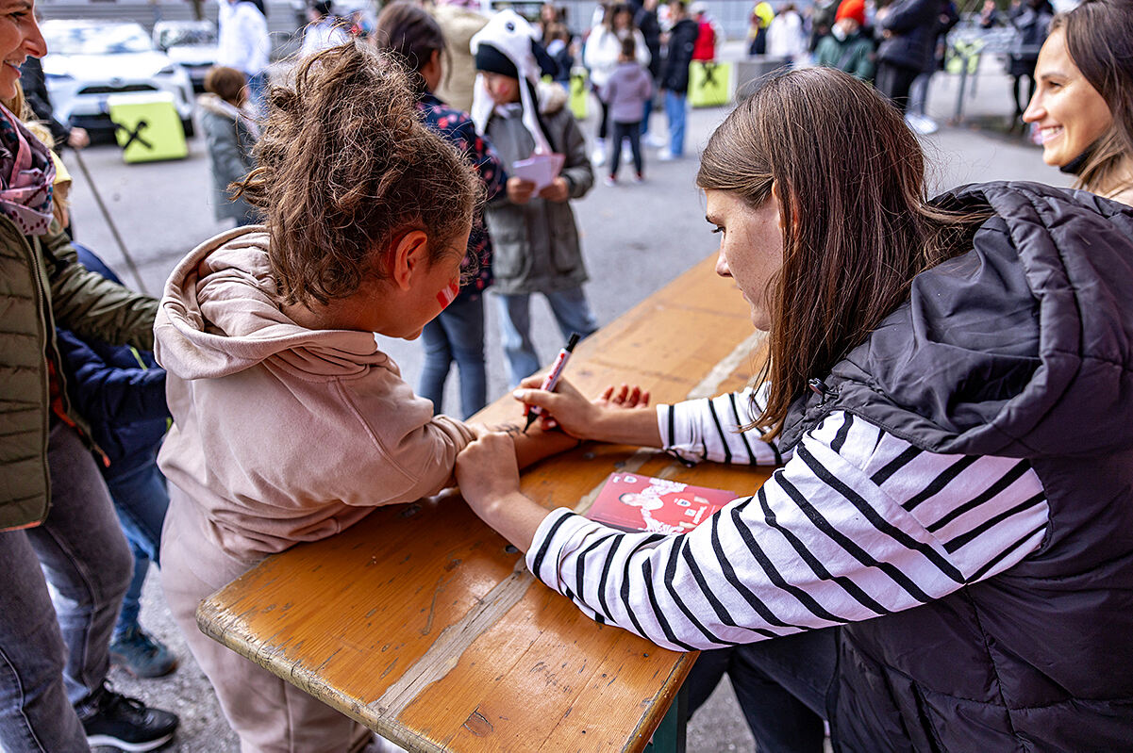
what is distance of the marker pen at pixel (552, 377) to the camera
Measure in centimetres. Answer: 103.2 cm
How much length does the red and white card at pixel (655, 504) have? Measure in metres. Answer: 0.139 m
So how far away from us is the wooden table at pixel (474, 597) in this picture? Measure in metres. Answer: 0.817 m
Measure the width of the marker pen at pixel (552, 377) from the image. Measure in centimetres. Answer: 1.3 cm
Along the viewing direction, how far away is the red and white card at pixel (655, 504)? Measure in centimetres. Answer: 92.2 cm
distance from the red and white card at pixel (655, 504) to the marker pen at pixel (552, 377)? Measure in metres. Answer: 0.195 m
